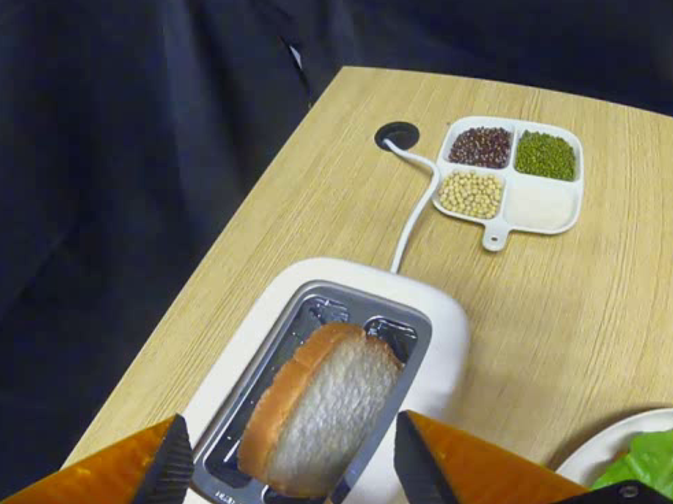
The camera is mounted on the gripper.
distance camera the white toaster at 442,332 roughly 21.4cm
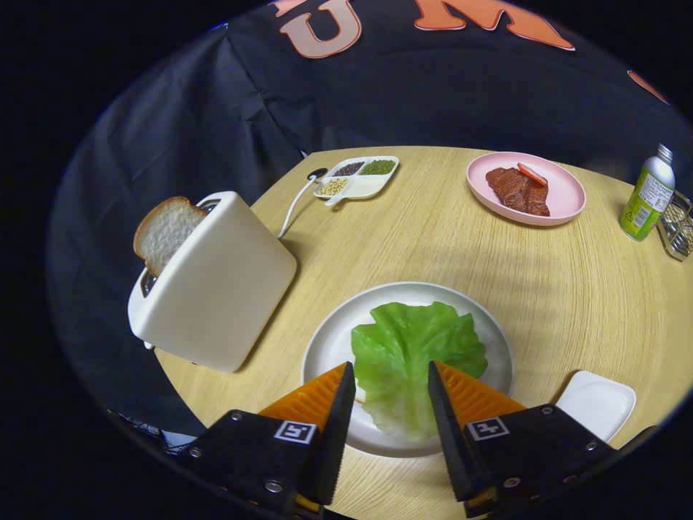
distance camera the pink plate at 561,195 roughly 25.0cm
